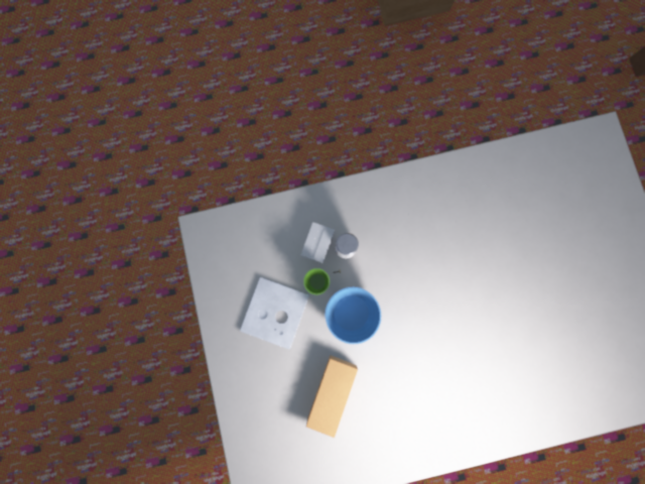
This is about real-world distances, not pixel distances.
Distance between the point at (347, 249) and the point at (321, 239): 11 cm
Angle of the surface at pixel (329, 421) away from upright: 90 deg
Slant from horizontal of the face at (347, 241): 0 deg
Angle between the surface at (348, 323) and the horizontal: 1 deg
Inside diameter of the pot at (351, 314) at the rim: 15 cm
